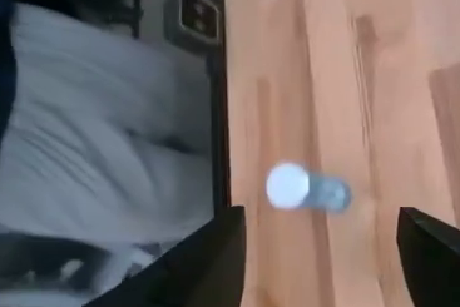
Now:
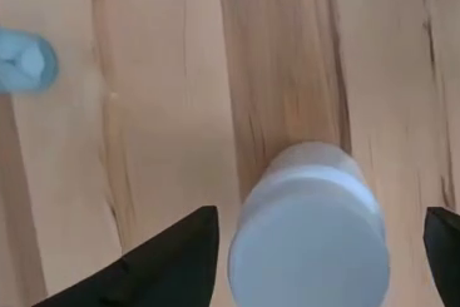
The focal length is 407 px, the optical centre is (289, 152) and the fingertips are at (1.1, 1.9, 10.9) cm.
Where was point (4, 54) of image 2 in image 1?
[327, 189]
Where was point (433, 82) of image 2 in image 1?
out of view
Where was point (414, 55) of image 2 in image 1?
out of view
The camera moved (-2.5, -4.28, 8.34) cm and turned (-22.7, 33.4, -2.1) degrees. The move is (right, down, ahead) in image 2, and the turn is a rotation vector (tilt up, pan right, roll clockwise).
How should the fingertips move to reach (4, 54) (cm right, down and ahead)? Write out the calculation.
Same point in image 1: (327, 189)
Lens distortion: small
With the camera's turn undone = (327, 189) rotated by (22.7, -33.4, 2.1) degrees = (65, 9)
Parallax in x = 65 - 4 = 61 px
Pixels from centre = 65 - 289 = -224 px
Depth = (focal length * move right - pixels from centre * move ahead) / parallax = (407 * (-2.5) - (-224) * 8.34) / 61 = (-1017.5 - (-1868.16)) / 61 = 850.66 / 61 = 13.9 cm
Right of the camera ~ -9.9 cm
Down from the camera ~ -3.4 cm
Offset = (right, down, depth) - fingertips = (-9.9, -3.4, 13.9) - (1.1, 1.9, 10.9) = (-11.0, -5.3, 3.0) cm
Would closing now pinch that exact spot? no
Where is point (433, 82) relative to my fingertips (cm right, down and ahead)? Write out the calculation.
Same point in image 1: out of view, so can't triangulate
Estimated depth ~ 13.2 cm
Right of the camera = (x - centre x) * depth / focal length = (433 - 289) * 13.2 / 407 = 4.7 cm
Down from the camera = (y - centre y) * depth / focal length = (82 - 152) * 13.2 / 407 = -2.3 cm
Offset = (right, down, depth) - fingertips = (4.7, -2.3, 13.2) - (1.1, 1.9, 10.9) = (3.6, -4.2, 2.3) cm
Would closing now pinch that exact spot? no
